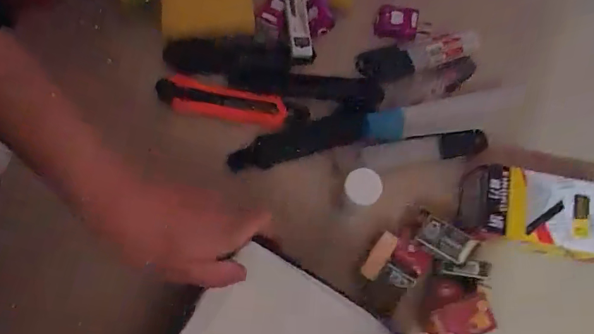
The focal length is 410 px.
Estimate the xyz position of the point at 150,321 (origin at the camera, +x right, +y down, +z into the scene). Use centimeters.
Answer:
(-11.7, 12.3, 33.1)

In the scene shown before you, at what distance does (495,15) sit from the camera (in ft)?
1.089

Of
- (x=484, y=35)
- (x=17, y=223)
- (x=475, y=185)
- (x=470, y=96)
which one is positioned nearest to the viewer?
(x=17, y=223)

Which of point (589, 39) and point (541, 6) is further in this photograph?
point (589, 39)

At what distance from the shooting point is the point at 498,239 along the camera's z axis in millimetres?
377

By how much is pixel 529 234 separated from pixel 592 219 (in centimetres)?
6.2

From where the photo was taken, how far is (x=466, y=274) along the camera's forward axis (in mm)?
389

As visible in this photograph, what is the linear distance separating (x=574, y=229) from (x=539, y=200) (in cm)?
4.0

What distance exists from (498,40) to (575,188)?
15.3cm

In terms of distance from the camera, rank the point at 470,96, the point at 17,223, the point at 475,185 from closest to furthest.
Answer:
the point at 17,223 → the point at 475,185 → the point at 470,96

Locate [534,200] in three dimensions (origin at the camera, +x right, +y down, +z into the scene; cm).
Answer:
(21.5, 3.1, 37.3)

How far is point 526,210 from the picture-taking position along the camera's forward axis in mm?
370

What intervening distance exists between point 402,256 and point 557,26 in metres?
0.241

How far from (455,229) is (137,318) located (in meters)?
0.288

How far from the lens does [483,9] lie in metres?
0.326

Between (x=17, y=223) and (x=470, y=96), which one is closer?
(x=17, y=223)

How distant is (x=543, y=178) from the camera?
380 mm

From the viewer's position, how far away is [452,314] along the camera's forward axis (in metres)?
0.366

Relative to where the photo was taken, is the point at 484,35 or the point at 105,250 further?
the point at 484,35

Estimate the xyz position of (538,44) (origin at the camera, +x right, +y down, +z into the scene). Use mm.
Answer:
(215, -109, 367)

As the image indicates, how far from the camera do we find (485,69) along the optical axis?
400 millimetres

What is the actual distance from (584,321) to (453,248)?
0.814 feet

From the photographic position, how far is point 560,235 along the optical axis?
0.369 metres
